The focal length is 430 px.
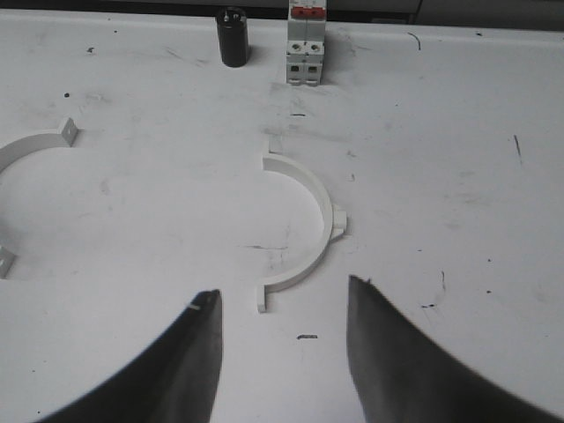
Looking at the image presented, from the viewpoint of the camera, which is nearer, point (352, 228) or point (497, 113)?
point (352, 228)

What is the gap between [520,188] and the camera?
1.294 ft

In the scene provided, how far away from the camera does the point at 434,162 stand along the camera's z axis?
40.8 centimetres

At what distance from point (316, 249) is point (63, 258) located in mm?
208

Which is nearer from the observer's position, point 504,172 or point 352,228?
point 352,228

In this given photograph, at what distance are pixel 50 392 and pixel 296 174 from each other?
0.831ft

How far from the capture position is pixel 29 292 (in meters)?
0.35

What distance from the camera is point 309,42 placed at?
0.42 m

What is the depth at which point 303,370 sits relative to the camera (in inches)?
12.56

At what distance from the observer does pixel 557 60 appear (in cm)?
47.2

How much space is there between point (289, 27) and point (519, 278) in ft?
0.97

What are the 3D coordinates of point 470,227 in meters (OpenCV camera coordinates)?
(0.164, 0.023, 0.375)

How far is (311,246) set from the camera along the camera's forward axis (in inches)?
14.50

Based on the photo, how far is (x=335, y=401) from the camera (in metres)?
0.31

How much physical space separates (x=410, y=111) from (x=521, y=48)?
161 mm

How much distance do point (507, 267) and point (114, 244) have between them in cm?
32.6

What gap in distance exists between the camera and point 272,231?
1.228 feet

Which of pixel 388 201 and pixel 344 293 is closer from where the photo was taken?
pixel 344 293

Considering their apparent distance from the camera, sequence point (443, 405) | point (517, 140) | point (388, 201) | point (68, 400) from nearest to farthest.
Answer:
1. point (443, 405)
2. point (68, 400)
3. point (388, 201)
4. point (517, 140)

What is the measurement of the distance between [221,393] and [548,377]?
0.776 feet

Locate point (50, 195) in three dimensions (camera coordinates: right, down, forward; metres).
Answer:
(-0.203, -0.005, 0.388)

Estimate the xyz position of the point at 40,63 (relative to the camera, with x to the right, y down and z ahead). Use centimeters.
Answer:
(-25.4, -14.6, 46.5)

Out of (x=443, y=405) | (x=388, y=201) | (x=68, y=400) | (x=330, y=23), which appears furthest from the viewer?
(x=330, y=23)
